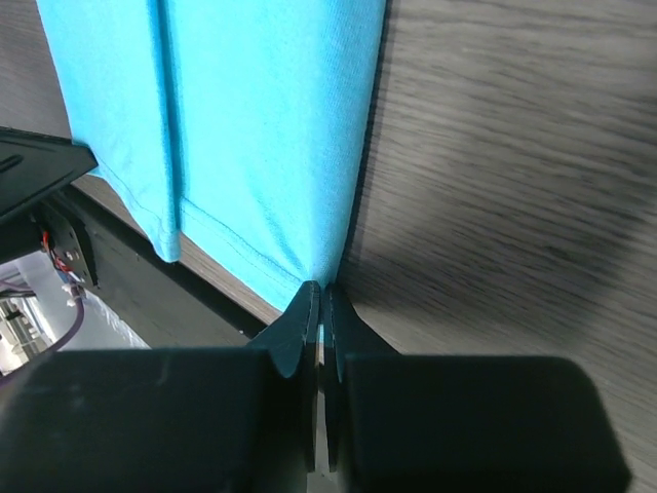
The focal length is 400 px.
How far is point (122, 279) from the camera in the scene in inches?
12.31

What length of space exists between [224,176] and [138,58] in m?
0.063

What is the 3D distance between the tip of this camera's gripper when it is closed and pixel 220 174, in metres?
0.065

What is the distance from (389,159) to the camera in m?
0.113

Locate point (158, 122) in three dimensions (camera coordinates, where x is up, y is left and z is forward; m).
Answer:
(0.054, 0.075, 0.174)

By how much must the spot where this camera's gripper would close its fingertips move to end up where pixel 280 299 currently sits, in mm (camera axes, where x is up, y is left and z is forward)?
(-4, 17, 14)

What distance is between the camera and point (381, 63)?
10.2 cm

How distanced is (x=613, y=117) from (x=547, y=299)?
0.145 ft

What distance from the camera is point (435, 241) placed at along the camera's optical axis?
0.373 feet

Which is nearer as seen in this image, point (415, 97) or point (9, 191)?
point (415, 97)

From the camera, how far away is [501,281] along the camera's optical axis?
0.346ft

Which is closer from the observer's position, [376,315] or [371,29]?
[371,29]

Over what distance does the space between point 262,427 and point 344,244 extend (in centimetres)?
10.0

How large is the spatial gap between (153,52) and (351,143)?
0.098 m

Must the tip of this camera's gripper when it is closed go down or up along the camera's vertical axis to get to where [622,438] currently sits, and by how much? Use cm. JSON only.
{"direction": "down", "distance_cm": 3.1}

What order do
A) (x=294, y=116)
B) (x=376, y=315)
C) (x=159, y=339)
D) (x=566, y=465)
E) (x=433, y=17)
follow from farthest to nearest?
1. (x=159, y=339)
2. (x=376, y=315)
3. (x=294, y=116)
4. (x=433, y=17)
5. (x=566, y=465)

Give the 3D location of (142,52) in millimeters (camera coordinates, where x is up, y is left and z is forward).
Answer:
(78, 76, 162)

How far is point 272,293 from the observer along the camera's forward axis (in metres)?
0.166

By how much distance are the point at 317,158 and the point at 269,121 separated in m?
0.024

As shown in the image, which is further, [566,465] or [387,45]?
[387,45]

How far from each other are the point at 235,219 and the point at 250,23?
0.075 m

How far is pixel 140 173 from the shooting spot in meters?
0.205

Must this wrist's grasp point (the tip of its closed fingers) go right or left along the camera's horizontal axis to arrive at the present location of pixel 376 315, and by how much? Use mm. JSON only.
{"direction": "right", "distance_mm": 19}

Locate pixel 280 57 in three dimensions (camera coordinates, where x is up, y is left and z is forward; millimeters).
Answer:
(55, 14, 116)

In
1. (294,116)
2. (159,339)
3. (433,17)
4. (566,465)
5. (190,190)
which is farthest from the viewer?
(159,339)

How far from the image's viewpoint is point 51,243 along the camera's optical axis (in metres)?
0.371

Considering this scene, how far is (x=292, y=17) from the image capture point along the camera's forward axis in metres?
0.108
